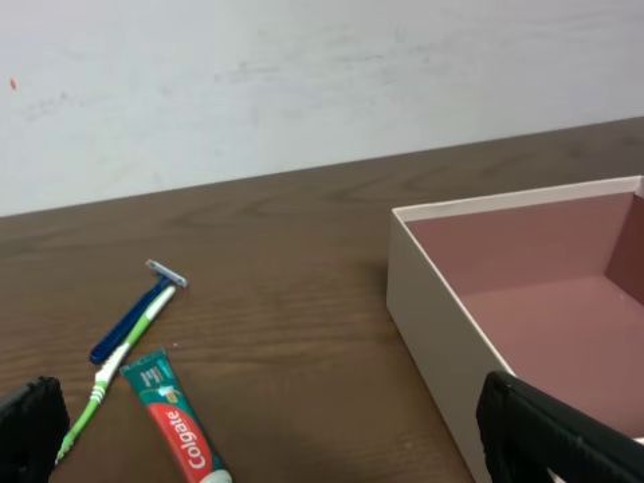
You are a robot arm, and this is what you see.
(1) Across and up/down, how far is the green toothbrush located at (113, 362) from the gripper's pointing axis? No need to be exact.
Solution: left by 11cm and down by 15cm
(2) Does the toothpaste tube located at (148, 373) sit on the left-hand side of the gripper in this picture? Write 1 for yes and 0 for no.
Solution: 1
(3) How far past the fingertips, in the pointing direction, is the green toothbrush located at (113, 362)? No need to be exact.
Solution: approximately 18cm
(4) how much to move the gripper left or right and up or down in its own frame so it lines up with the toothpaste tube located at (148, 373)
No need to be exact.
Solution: left by 8cm and down by 15cm
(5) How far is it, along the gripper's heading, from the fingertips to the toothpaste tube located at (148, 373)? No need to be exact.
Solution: approximately 17cm
